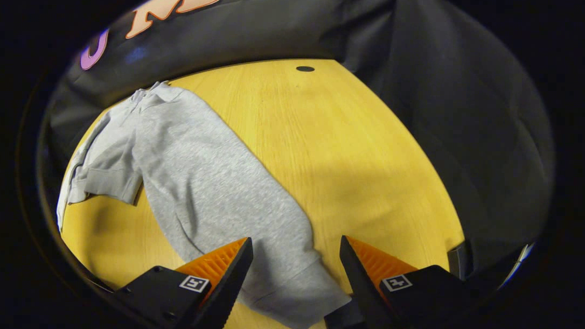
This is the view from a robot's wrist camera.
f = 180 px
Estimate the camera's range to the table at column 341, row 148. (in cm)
The depth is 23.3 cm.
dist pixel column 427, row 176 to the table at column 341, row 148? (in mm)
It comes to 144 mm.
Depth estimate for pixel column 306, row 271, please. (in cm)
Pixel column 306, row 271 sits about 12.7 cm away.
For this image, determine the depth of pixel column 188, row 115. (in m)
Roughly 0.278 m from the viewpoint.
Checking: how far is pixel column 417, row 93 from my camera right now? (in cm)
46.7 cm, roughly.
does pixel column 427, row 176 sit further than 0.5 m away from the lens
No
